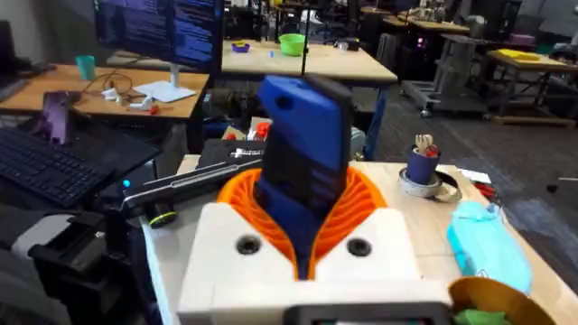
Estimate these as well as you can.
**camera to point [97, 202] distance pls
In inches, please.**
31.2 in

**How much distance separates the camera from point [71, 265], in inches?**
12.0 in

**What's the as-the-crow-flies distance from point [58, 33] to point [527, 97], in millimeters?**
5061 mm

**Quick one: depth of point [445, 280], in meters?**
0.598 m

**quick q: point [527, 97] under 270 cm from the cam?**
no

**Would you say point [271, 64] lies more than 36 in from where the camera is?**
yes

